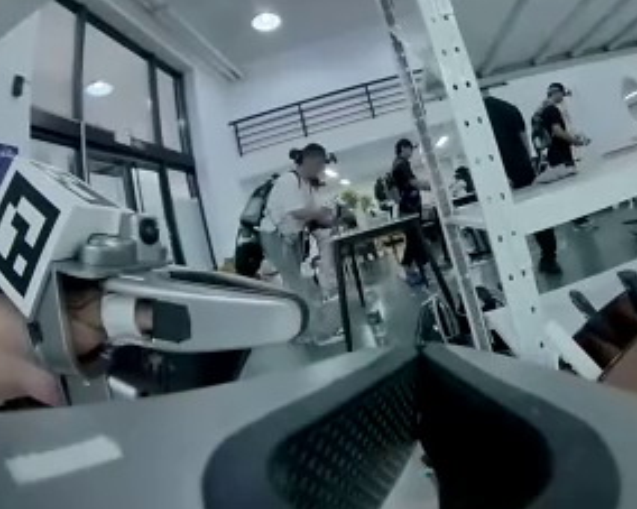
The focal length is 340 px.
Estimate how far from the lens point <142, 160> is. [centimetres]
~486.2 cm

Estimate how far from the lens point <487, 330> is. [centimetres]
~101.6 cm

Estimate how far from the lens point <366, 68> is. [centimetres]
~571.4 cm

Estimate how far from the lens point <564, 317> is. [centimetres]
~76.0 cm

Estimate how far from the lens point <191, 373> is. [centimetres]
~22.6 cm

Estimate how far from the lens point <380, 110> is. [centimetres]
~579.4 cm

